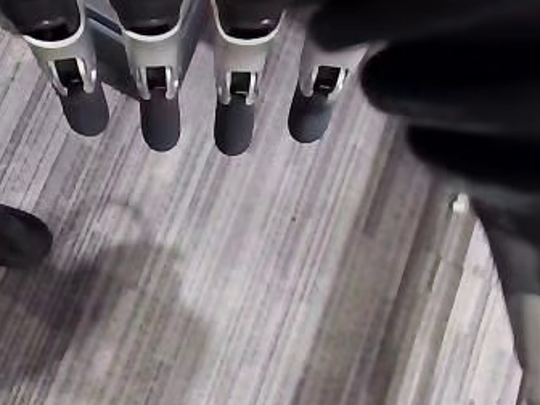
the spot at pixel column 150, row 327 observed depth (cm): 56
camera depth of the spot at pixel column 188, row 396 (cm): 57
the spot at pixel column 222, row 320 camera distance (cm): 60
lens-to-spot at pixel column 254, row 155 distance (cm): 65
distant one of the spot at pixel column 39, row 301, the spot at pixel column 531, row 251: spot at pixel column 39, row 301
